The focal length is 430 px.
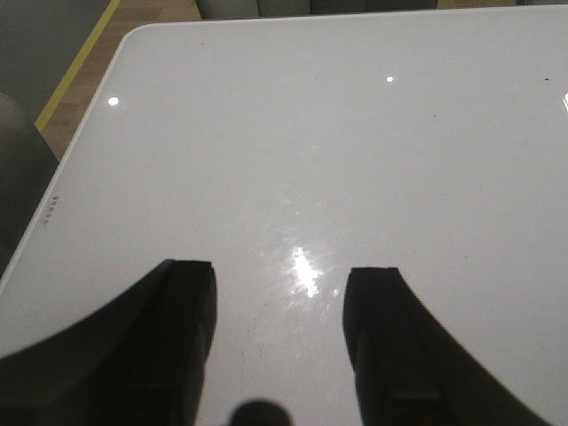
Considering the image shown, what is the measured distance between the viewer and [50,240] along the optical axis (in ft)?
1.589

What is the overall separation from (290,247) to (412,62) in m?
0.347

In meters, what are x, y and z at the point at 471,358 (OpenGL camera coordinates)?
(0.035, -0.031, -0.081)

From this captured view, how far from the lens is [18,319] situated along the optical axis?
1.398 ft

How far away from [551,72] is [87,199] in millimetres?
615

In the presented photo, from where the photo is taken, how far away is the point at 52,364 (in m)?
0.069

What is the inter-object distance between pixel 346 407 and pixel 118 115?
0.472 meters

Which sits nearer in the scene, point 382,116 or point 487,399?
point 487,399

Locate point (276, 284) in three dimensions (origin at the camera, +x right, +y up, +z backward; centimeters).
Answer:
(-0.8, -8.9, -42.4)

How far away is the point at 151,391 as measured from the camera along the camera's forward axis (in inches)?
3.03

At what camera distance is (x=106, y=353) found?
7.3cm

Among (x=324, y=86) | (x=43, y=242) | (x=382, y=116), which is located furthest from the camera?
(x=324, y=86)

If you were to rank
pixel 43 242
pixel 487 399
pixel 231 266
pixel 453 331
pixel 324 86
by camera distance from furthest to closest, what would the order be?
pixel 324 86 > pixel 43 242 > pixel 231 266 > pixel 453 331 > pixel 487 399

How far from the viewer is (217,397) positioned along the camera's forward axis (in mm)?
365

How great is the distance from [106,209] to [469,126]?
1.455ft

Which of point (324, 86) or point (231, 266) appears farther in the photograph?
point (324, 86)

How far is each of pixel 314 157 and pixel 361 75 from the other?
0.554 ft

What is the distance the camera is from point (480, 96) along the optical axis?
22.29 inches

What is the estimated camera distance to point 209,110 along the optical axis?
1.969 feet

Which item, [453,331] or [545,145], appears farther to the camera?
[545,145]

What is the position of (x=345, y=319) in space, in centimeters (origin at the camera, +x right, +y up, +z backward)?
(1.6, -3.4, -11.6)

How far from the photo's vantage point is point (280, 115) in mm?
580

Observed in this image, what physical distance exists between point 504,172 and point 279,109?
28.6 cm
